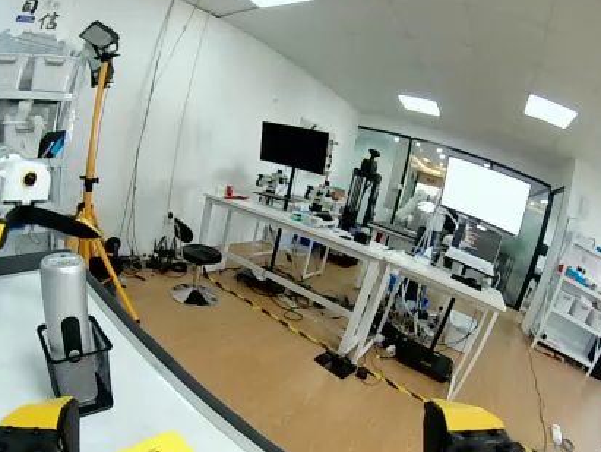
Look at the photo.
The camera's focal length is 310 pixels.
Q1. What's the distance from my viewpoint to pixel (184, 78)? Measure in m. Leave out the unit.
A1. 2.573

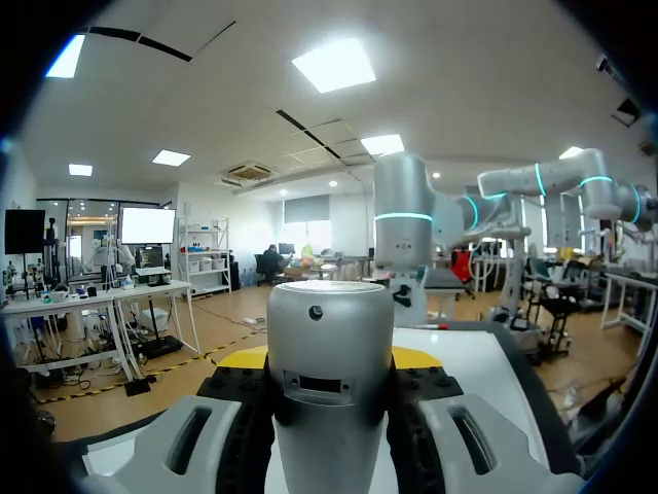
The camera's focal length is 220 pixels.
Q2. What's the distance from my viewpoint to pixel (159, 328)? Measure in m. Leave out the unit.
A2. 1.939

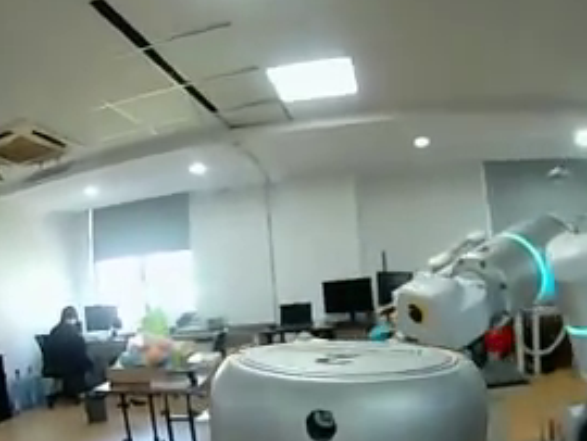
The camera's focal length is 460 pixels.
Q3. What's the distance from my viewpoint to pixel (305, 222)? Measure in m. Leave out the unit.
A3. 5.019

